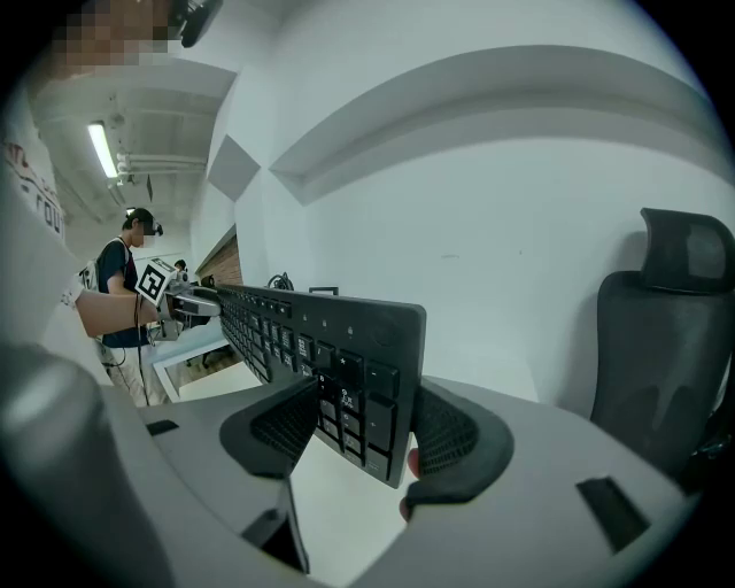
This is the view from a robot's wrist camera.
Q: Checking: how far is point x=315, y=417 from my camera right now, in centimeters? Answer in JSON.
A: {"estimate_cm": 9.9}
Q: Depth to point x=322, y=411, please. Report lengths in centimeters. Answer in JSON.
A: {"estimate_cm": 10.6}
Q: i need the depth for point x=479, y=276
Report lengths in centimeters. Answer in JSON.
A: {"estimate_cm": 39.7}
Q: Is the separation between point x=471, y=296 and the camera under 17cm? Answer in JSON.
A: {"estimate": false}
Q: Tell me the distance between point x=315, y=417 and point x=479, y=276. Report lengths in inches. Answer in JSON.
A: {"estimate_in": 18.0}
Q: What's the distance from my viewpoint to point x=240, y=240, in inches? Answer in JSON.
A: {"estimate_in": 30.7}
